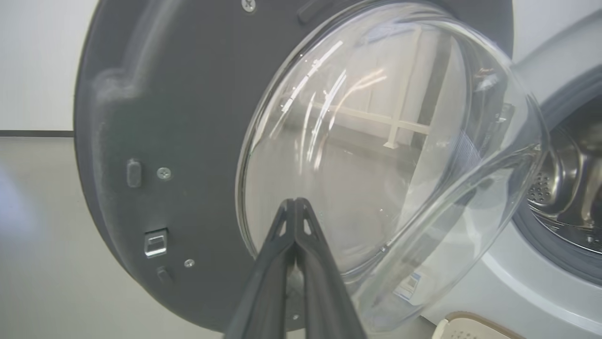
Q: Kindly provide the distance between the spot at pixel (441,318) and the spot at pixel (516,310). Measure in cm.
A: 13.6 cm.
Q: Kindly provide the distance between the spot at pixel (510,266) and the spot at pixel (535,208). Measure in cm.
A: 11.3 cm.
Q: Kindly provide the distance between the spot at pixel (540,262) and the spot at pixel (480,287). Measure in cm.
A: 11.3 cm.
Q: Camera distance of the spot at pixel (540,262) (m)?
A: 0.370 m.
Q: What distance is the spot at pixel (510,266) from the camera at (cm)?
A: 39.4 cm.
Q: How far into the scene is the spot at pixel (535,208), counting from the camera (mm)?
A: 368 mm.
